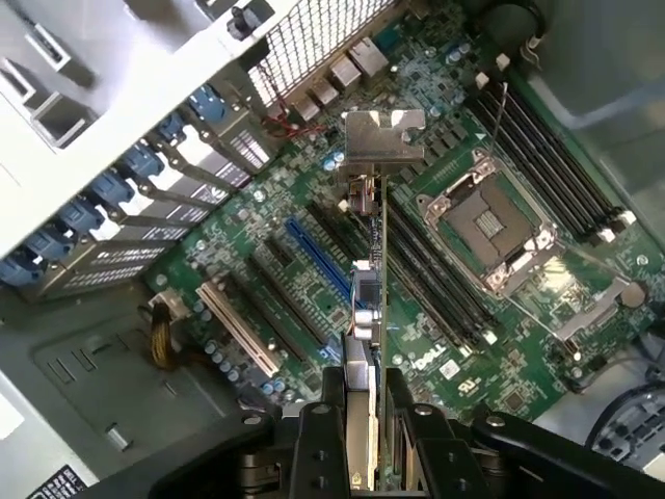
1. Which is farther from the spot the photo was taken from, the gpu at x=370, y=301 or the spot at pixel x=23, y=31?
That's the spot at pixel x=23, y=31.
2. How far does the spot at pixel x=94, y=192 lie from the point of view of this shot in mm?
The depth is 196 millimetres.
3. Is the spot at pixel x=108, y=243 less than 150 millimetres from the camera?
no
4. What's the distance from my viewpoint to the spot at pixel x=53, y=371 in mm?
It's roughly 193 millimetres from the lens.
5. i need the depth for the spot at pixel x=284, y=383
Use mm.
312 millimetres.
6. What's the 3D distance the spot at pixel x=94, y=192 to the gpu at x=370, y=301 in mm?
146 millimetres or so.
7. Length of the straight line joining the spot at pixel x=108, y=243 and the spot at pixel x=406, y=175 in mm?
Roughly 202 millimetres in a straight line.
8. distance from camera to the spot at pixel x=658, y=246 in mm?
Roughly 311 millimetres from the viewpoint.
